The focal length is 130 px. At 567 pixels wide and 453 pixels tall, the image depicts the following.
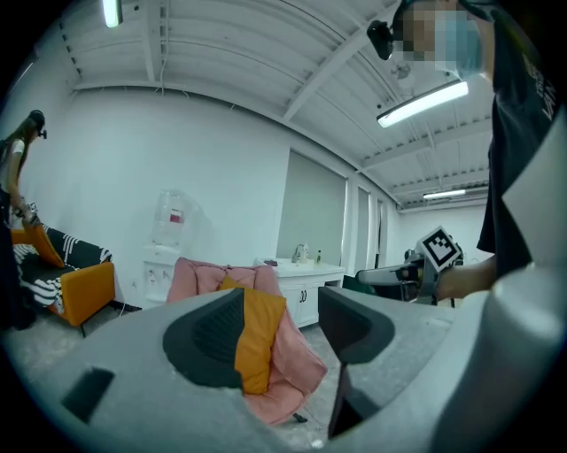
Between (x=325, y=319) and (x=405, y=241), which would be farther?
(x=405, y=241)

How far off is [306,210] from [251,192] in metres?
0.93

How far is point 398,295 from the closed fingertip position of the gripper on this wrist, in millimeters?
212

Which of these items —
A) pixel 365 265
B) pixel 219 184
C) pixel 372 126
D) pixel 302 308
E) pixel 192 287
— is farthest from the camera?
pixel 365 265

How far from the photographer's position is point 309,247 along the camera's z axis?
81.19 inches

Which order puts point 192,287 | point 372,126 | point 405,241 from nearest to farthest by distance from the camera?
point 192,287
point 372,126
point 405,241

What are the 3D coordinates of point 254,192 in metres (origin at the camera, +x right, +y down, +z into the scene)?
(-0.347, -0.377, 1.561)

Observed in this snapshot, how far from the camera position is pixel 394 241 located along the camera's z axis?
3.66 m

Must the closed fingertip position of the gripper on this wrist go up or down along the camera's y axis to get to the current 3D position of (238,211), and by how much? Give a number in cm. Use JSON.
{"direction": "up", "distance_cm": 19.6}

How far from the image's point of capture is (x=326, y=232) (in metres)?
2.29

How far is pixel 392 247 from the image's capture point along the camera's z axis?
3.51m

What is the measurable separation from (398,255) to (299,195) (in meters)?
4.40

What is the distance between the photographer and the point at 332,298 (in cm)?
7.6

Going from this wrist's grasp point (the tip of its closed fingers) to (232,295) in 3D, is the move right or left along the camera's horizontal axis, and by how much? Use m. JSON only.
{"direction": "left", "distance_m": 0.040}

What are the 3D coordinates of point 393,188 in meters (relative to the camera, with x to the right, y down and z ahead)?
(3.339, -1.085, 3.310)

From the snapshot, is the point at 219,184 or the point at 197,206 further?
the point at 219,184

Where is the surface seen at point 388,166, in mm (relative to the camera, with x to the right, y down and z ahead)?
(2428, -1323, 2491)

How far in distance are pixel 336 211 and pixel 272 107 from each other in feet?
6.75

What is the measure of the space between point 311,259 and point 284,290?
982 millimetres

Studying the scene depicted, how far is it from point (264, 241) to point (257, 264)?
28.7cm

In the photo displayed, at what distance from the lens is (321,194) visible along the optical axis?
7.528 feet

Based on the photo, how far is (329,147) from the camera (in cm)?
209.7

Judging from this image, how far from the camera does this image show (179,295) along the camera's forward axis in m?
0.51

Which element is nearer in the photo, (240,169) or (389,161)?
(240,169)

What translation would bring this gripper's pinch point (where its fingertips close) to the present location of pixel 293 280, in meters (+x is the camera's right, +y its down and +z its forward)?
(0.085, 0.469, 1.065)

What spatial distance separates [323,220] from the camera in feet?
7.46

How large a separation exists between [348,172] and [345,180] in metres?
0.19
